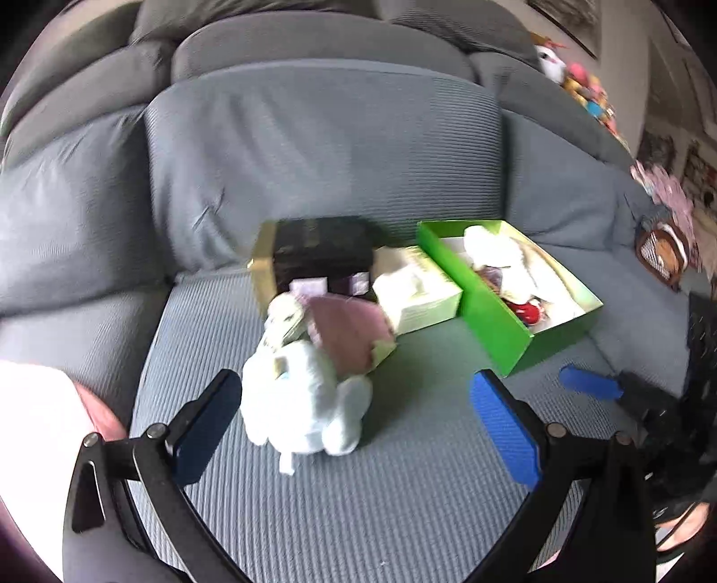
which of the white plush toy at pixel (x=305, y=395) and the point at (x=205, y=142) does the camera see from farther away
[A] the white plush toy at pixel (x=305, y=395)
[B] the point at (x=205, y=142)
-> B
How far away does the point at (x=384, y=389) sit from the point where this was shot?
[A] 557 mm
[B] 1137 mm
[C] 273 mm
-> C
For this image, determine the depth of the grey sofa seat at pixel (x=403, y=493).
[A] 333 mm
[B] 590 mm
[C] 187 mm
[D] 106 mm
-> C
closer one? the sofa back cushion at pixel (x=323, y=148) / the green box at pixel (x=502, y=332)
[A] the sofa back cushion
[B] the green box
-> B
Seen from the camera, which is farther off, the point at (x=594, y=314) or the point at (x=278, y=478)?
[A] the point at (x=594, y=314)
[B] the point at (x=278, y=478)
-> A
